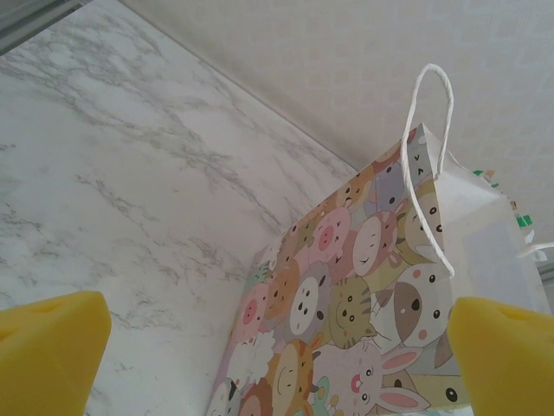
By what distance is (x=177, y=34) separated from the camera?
1.911ft

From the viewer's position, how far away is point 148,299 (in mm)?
347

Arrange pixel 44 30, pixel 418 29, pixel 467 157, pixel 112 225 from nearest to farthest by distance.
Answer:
1. pixel 112 225
2. pixel 44 30
3. pixel 418 29
4. pixel 467 157

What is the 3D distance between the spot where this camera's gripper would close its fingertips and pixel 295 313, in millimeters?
201

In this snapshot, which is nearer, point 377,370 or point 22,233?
point 377,370

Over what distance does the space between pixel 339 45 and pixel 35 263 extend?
20.41 inches

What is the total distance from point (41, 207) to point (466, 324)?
0.37 metres

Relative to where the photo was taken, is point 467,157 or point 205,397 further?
point 467,157

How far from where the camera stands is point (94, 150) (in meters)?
0.39

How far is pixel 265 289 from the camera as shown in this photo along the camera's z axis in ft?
1.19

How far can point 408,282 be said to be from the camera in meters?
0.20

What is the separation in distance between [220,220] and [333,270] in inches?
8.49

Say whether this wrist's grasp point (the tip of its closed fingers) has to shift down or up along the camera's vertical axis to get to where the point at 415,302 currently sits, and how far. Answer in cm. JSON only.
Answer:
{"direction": "down", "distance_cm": 2.3}

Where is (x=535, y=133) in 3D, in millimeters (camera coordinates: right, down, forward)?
(468, -133, 600)

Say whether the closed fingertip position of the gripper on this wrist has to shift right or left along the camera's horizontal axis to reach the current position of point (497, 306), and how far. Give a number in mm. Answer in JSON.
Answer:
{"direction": "right", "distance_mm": 54}

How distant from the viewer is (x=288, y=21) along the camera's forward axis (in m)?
0.54

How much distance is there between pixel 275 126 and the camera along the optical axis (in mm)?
622

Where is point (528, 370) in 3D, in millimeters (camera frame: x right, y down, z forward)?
(50, 32, 66)

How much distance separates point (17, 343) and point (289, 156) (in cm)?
55.5

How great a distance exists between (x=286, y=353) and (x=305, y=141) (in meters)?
0.46

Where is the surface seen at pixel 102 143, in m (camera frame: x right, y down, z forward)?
(-0.207, -0.077, 0.403)

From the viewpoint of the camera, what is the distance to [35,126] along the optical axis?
36.6 cm

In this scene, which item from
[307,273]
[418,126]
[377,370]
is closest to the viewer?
[377,370]

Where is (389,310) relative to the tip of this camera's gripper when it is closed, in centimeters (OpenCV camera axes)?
(6.7, 3.1, 10.4)

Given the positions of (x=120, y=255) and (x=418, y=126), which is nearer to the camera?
(x=418, y=126)

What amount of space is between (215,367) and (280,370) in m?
0.12

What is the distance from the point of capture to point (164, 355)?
0.33m
